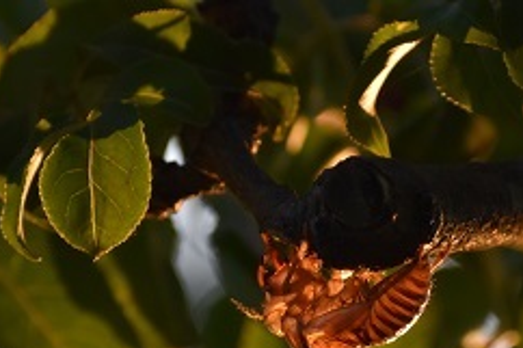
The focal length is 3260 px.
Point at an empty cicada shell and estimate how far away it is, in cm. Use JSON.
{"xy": [340, 301], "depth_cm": 46.6}
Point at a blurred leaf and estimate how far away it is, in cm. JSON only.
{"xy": [48, 333], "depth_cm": 58.9}
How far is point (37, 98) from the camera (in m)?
0.531
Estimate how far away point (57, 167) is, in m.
0.481
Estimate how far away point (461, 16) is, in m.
0.475
